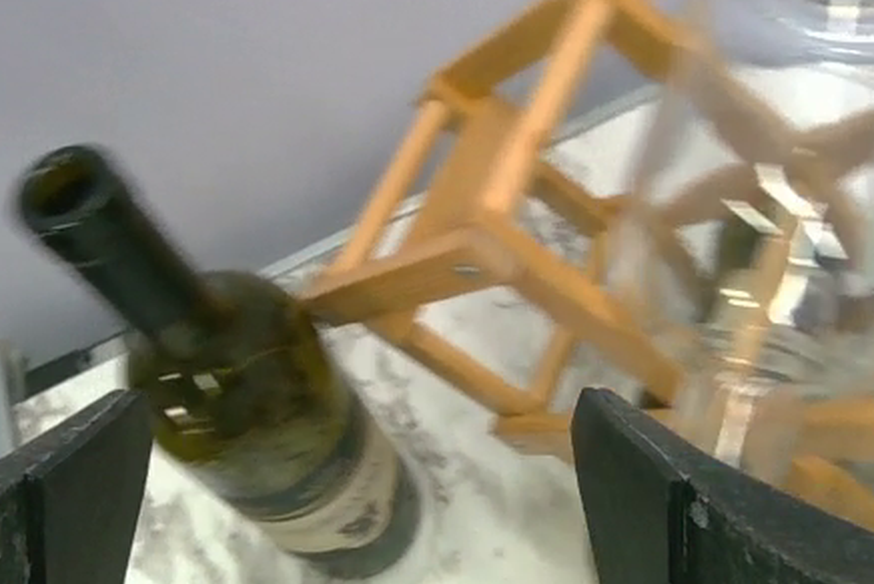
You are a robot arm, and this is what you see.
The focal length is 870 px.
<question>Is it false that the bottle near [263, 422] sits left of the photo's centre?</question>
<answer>no</answer>
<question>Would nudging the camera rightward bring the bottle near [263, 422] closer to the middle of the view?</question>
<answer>no</answer>
